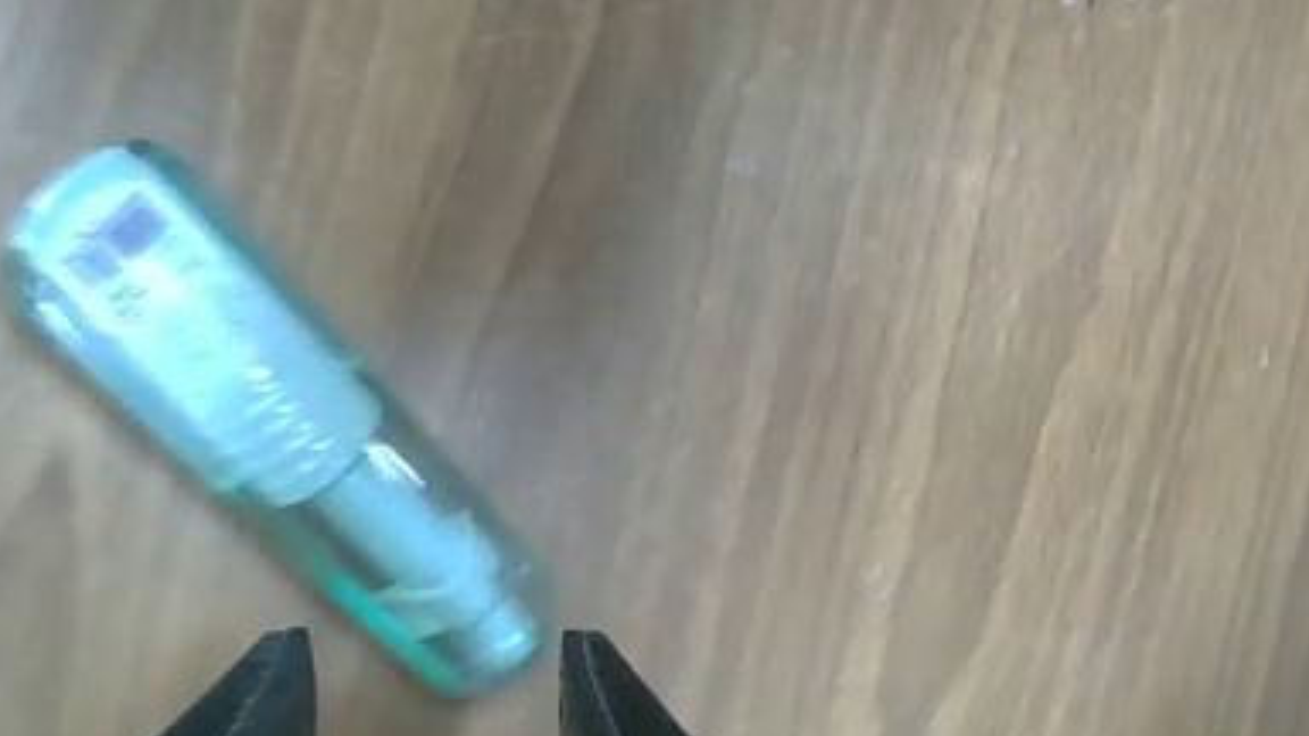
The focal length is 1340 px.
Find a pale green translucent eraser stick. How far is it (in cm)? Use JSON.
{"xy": [141, 277], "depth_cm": 16.2}
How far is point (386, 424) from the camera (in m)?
0.17
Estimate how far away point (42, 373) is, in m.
0.17
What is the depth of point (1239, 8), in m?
0.23
